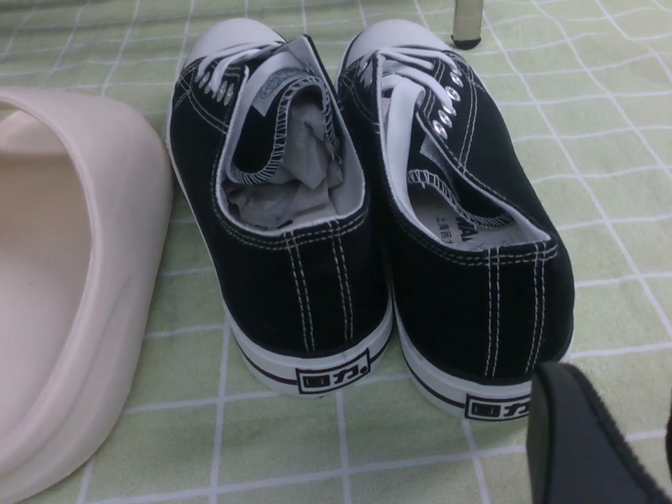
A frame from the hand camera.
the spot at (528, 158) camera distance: 393 millimetres.
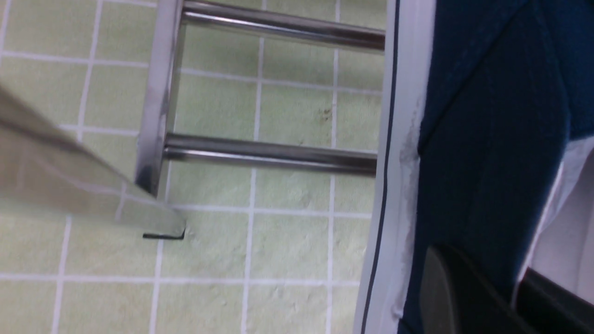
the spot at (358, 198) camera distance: 254 millimetres.
